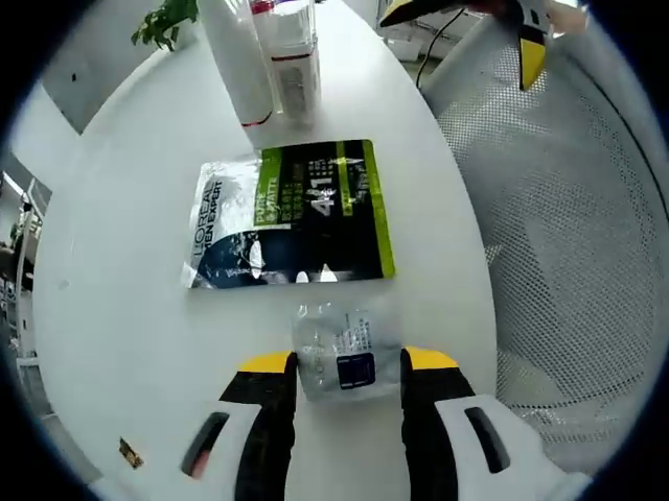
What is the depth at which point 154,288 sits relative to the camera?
0.140 metres

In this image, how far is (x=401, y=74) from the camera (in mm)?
228

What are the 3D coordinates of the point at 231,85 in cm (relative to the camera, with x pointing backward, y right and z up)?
(-11.0, -7.6, 11.7)

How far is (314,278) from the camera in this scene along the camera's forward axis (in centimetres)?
14.3

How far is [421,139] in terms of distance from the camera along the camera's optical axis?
0.185 m

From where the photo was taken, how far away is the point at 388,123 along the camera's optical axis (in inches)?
7.48

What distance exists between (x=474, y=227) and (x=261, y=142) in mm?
197

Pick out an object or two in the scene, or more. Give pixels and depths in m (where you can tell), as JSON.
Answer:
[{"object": "small gold wrapper", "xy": [132, 451]}, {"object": "small clear sachet", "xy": [337, 355]}, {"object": "tall white tube", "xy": [238, 63]}, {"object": "flat green-and-black pouch", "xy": [287, 214], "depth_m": 0.156}, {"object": "clear bottle", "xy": [295, 57]}, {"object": "white mesh chair", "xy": [564, 261]}]

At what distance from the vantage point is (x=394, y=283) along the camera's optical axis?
144mm

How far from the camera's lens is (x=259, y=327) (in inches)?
5.30

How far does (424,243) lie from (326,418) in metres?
0.141

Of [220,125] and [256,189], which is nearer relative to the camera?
[256,189]

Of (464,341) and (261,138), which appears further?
(261,138)

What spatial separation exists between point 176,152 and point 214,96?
11.0 cm

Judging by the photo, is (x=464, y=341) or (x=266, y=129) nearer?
(x=464, y=341)

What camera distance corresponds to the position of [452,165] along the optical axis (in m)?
0.176

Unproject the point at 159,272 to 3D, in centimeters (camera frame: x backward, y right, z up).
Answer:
(-14.4, -15.6, -1.9)

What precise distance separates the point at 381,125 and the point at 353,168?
65mm
